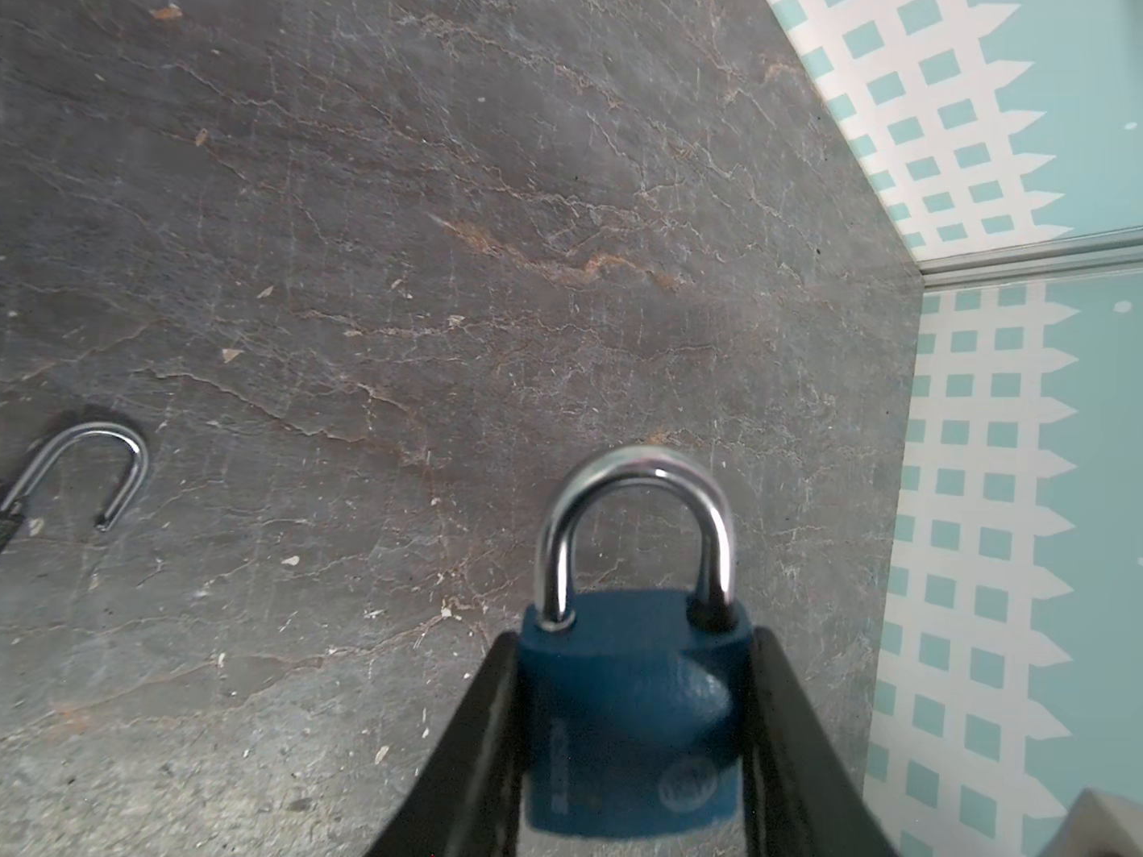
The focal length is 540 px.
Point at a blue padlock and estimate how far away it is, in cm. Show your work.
Position in the image: (633, 670)
Edge pixels: (520, 641), (749, 641)
Size in pixels = 749 - 520 = 229 px
Real size ≈ 3.6 cm
Distance = focal length · real size / size in pixels = 540 · 3.6 / 229 = 8.5 cm
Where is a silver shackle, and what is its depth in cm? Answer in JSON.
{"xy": [633, 465], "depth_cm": 8.7}
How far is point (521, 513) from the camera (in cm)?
27.9
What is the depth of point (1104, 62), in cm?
47.7
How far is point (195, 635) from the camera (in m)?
0.19
